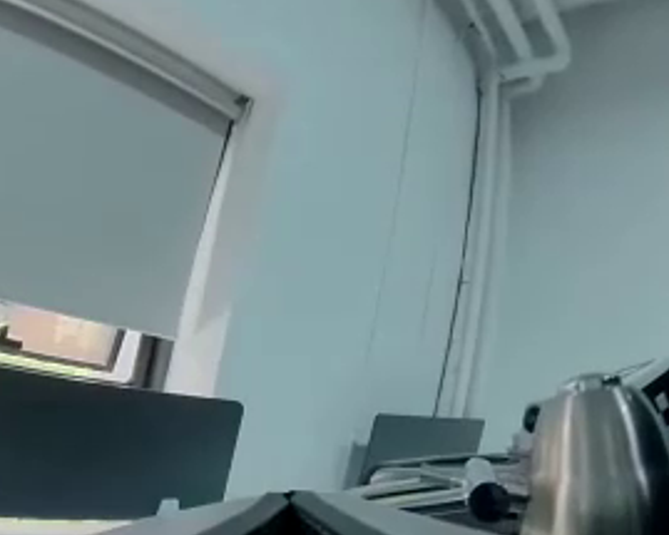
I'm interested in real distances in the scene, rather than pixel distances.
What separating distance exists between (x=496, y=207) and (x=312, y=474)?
1.46 meters

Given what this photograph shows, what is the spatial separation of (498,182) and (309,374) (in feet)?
4.63

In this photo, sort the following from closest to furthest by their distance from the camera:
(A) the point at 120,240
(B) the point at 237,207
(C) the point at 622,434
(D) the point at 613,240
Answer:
(C) the point at 622,434
(A) the point at 120,240
(B) the point at 237,207
(D) the point at 613,240

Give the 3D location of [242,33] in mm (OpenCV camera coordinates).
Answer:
(-214, -582, 845)

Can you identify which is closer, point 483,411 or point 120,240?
point 120,240

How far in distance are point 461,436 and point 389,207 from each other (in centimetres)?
89.9

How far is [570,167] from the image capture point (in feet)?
5.60

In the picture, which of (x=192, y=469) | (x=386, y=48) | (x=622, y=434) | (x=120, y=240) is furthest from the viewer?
(x=386, y=48)

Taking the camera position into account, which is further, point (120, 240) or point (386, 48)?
point (386, 48)

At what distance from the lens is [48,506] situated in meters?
0.42

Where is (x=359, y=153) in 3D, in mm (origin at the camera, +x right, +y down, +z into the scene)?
(77, -346, 1128)

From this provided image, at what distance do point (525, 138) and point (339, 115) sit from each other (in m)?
1.33

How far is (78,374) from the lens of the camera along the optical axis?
961mm

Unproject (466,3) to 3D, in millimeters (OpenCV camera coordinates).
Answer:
(635, -1254, 1592)

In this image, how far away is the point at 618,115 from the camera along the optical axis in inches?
63.54

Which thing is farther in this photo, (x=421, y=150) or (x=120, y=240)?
(x=421, y=150)

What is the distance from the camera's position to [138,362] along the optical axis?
886mm

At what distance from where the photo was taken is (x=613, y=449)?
93 mm

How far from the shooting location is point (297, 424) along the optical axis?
902mm

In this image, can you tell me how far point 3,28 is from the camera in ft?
1.88

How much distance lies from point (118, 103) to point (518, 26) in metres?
1.80

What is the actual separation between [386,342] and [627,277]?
3.683ft

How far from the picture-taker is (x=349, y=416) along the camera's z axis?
1060 millimetres
